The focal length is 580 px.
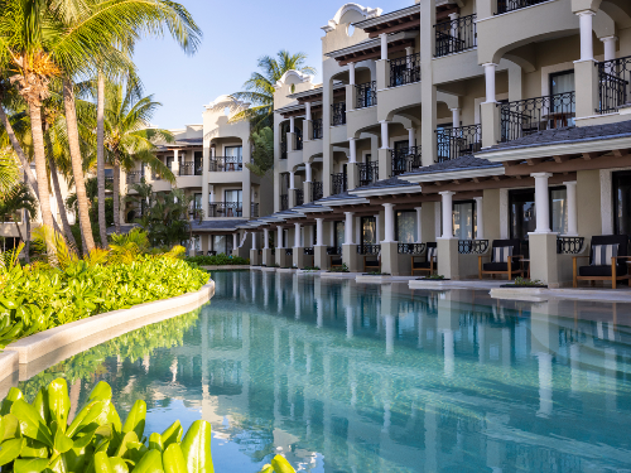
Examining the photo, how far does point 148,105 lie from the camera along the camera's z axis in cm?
3555

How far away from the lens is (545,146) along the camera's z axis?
1364cm

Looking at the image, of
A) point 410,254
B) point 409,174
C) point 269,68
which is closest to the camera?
point 409,174

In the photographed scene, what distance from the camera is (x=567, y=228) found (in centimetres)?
1728

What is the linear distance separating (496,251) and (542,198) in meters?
3.26

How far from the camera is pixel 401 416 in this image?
486cm

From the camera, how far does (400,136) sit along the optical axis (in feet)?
87.4

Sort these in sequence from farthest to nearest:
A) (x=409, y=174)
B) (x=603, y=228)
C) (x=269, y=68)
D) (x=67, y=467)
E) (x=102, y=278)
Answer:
(x=269, y=68), (x=409, y=174), (x=603, y=228), (x=102, y=278), (x=67, y=467)

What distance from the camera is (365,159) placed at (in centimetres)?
3024

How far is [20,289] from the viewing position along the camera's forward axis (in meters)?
7.73

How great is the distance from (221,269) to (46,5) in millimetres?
24867

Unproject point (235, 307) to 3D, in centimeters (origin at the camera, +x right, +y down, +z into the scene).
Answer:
(-189, 167, 1377)

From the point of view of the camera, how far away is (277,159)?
38.3m

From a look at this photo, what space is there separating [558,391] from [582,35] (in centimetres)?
1202

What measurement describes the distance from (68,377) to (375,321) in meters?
5.83

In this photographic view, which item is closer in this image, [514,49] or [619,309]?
[619,309]

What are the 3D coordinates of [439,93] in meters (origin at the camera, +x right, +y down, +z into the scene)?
(4.81, -5.52, 22.48)

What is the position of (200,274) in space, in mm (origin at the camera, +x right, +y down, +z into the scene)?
(-3358, 1101, 16975)

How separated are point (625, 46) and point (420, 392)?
1456 centimetres

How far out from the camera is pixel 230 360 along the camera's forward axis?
7.37 m

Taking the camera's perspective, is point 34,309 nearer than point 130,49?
Yes

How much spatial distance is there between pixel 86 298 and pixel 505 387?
6627mm

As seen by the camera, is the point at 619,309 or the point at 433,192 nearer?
the point at 619,309
